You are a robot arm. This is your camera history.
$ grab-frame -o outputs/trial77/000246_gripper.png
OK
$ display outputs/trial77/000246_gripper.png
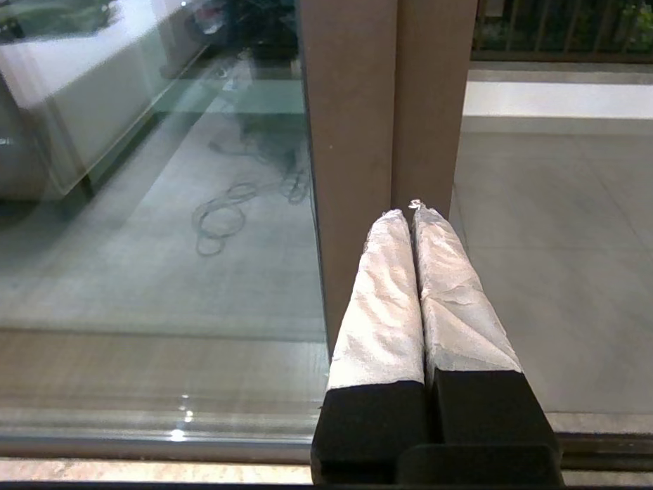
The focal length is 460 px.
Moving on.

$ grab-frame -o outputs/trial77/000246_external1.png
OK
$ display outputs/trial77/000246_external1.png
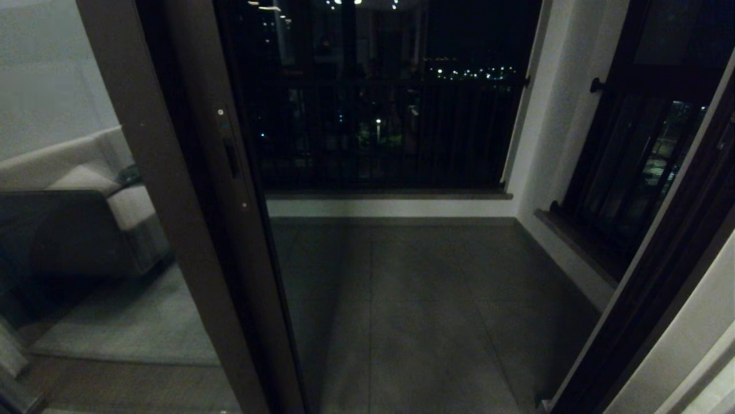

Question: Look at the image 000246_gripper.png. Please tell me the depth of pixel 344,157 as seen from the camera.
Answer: 0.428 m.

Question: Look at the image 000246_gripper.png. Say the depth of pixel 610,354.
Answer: 1.059 m.

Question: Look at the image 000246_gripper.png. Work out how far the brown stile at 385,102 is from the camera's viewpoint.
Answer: 0.393 m.

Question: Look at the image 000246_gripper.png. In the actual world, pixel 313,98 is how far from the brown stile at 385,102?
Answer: 0.062 m.

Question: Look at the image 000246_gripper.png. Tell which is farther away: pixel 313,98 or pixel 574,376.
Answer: Pixel 574,376.

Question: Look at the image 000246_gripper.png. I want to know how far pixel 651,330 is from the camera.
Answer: 1.102 m.

